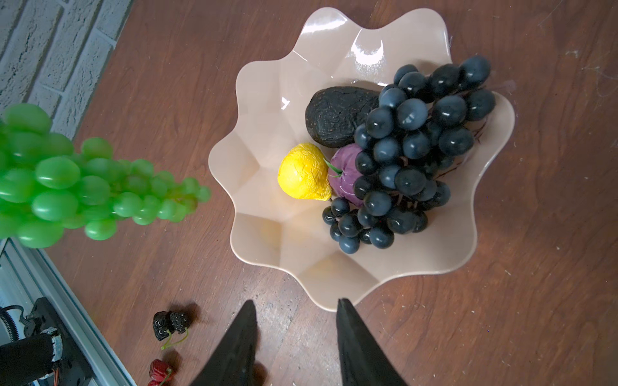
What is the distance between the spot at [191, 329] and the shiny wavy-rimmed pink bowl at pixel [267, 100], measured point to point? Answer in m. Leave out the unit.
0.299

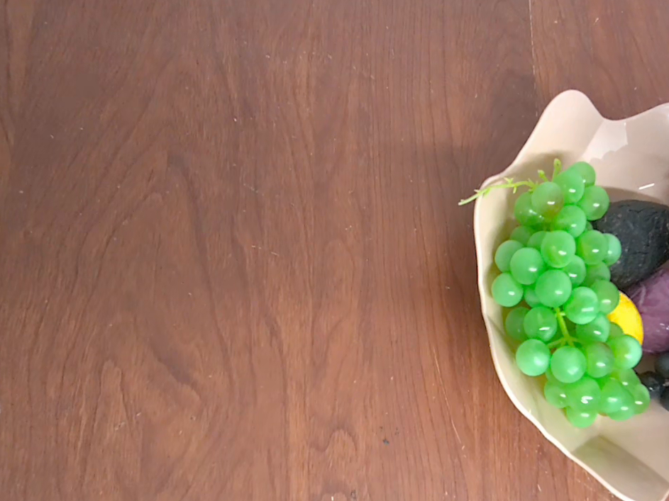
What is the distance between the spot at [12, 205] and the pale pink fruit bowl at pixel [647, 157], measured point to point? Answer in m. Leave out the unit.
0.386

